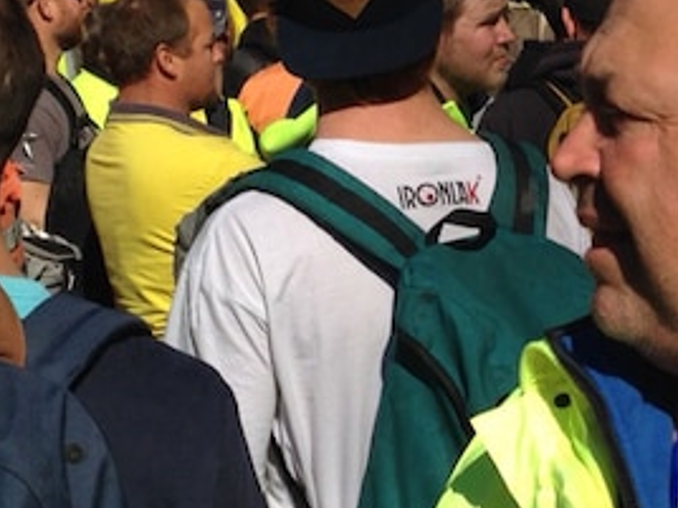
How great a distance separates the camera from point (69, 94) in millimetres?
6551

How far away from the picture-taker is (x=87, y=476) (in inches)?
79.1

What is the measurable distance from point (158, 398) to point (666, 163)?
2.20ft

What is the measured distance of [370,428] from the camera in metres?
3.19

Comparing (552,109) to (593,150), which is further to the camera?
(552,109)

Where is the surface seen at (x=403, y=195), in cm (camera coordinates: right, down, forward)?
(11, -10, 325)

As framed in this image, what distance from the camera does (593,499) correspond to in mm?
1925

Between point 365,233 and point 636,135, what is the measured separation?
118cm

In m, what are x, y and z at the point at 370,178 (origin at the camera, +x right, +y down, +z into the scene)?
(0.06, -0.13, 3.26)

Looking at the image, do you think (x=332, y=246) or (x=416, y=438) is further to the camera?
(x=332, y=246)

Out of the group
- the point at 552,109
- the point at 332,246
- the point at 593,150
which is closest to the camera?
the point at 593,150

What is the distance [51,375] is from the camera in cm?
211

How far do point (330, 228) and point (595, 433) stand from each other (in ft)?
3.89

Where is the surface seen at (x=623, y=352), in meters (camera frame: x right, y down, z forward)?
(0.32, 0.11, 2.10)

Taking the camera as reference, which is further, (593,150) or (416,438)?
(416,438)

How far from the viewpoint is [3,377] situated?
1.99 meters

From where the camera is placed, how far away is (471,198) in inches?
130

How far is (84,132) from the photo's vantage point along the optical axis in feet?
21.4

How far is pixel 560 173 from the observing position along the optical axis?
6.72 feet

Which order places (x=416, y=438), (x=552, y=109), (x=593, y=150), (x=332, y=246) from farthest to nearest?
(x=552, y=109), (x=332, y=246), (x=416, y=438), (x=593, y=150)

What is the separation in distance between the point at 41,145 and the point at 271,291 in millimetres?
3286

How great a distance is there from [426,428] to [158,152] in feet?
7.43

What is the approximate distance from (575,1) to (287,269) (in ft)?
9.96
